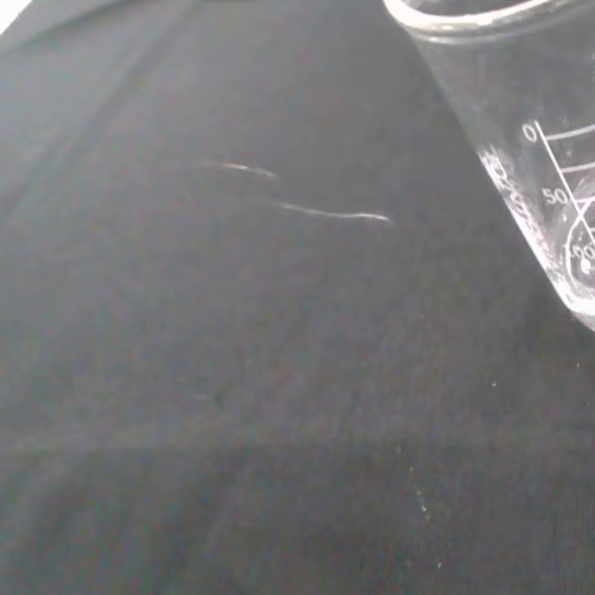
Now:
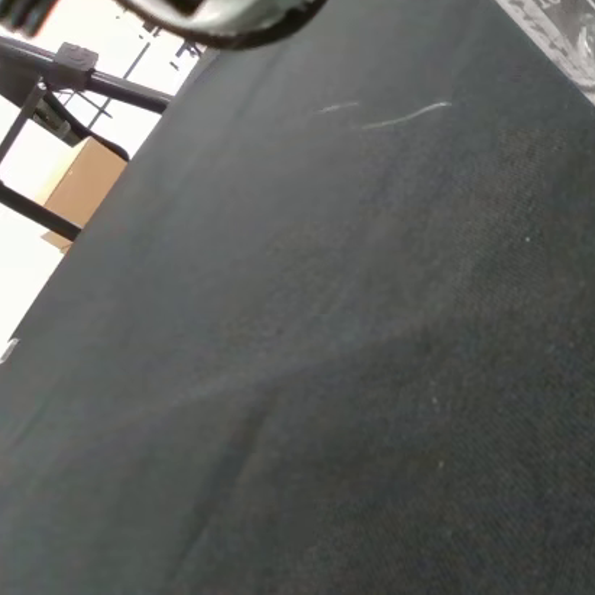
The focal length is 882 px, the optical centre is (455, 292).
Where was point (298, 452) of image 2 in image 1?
[275, 530]
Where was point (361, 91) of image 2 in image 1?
[273, 164]
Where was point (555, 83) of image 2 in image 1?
[501, 244]
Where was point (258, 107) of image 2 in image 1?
[124, 126]
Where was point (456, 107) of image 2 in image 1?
[397, 228]
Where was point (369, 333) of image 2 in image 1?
[336, 430]
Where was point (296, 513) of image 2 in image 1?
[283, 586]
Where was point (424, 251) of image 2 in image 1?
[386, 365]
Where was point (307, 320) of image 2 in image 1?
[256, 399]
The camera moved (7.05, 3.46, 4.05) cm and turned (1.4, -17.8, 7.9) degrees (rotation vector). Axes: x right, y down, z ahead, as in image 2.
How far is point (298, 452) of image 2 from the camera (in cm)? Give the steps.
Match in image 1: (275, 530)
Lens distortion: small
Corrected for the turn = (275, 530) rotated by (-1.4, 17.8, -7.9) degrees = (587, 555)
Parallax in x = 587 − 298 = 289 px
Pixels from centre = 587 − 455 = 132 px
Depth = (focal length × move right − pixels from centre × move ahead) ÷ parallax = (882 × 7.05 − 132 × 4.05) ÷ 289 = (6218.1 − 534.6) ÷ 289 = 5683.5 ÷ 289 = 19.7 cm
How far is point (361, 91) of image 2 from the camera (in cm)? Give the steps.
Match in image 1: (273, 164)
Lens distortion: small
Corrected for the turn = (273, 164) rotated by (-1.4, 17.8, -7.9) degrees = (535, 195)
Parallax in x = 535 − 361 = 174 px
Pixels from centre = 535 − 455 = 80 px
Depth = (focal length × move right − pixels from centre × move ahead) ÷ parallax = (882 × 7.05 − 80 × 4.05) ÷ 174 = (6218.1 − 324) ÷ 174 = 5894.1 ÷ 174 = 33.9 cm
